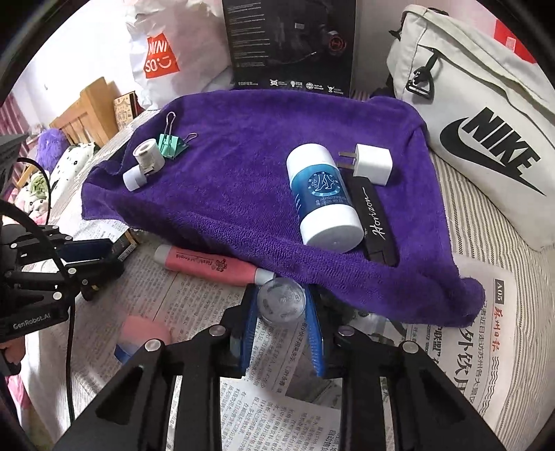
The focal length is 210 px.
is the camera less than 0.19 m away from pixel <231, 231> Yes.
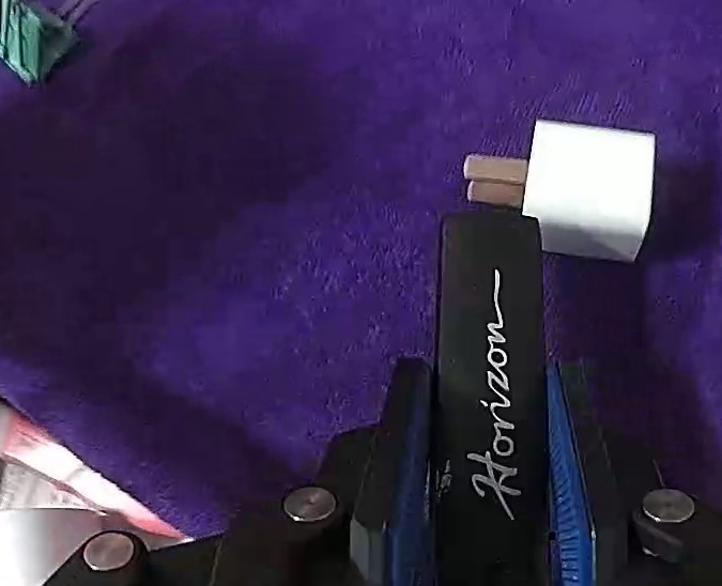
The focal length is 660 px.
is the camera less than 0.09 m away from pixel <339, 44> No.
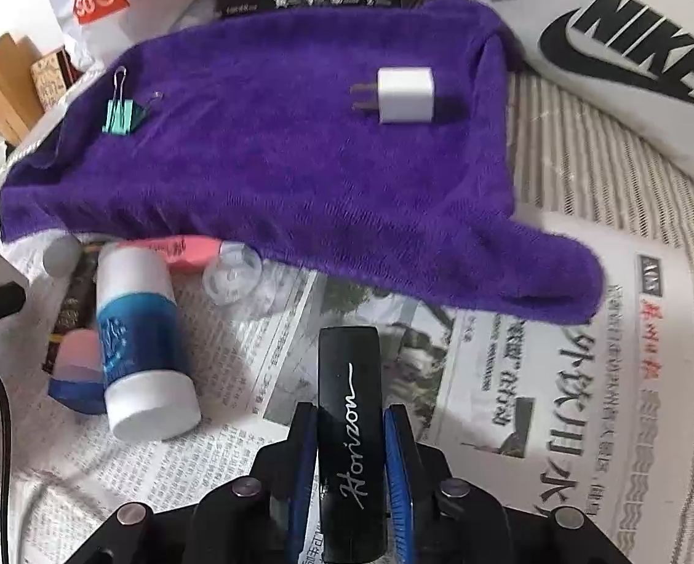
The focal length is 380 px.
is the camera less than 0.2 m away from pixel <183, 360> Yes.
